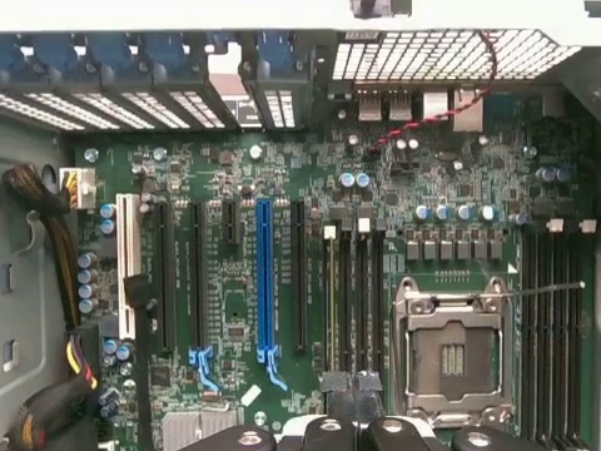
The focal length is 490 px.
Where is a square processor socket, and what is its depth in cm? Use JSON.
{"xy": [460, 358], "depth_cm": 31.1}
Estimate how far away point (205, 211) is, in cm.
30.6
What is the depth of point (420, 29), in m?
0.157
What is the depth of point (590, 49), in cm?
22.1
